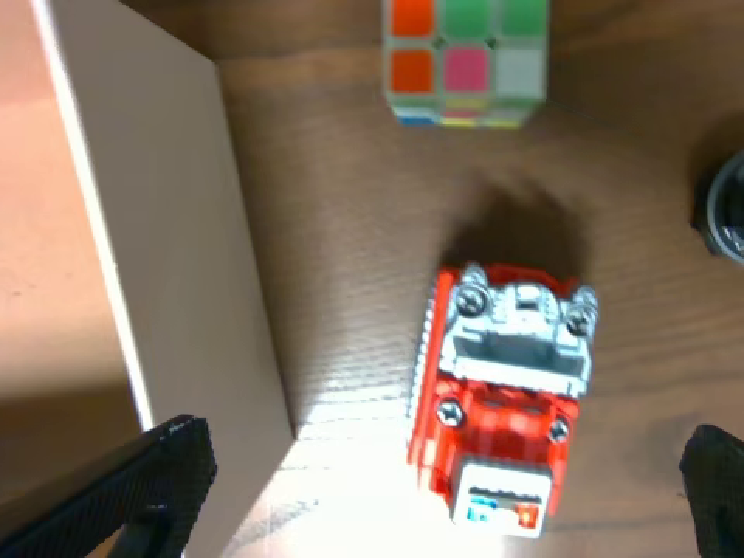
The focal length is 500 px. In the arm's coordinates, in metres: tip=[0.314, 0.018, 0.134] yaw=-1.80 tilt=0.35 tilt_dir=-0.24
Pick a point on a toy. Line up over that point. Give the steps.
Toy: at (502, 366)
Where the gripper would land: (441, 353)
Offset right in the picture ~ 0.022 m
Offset up in the picture ~ -0.003 m
Picture right, in the arm's axes = (cos(yaw), sin(yaw)) = (cos(-1.80), sin(-1.80)) = (-0.227, -0.974)
Picture up, in the arm's axes = (-sin(yaw), cos(yaw)) = (0.974, -0.227)
Move = offset right * picture right + offset up * picture up = 0.022 * (-0.227, -0.974) + (-0.003) * (0.974, -0.227) = (-0.008, -0.021) m
Goal = tip + move = (0.314, 0.018) + (-0.008, -0.021) = (0.306, -0.003) m
Distance to move = sqrt((-0.008)**2 + (-0.021)**2) = 0.022 m
Lined up before moving (within 0.02 m)? 0.022 >= 0.02, so no
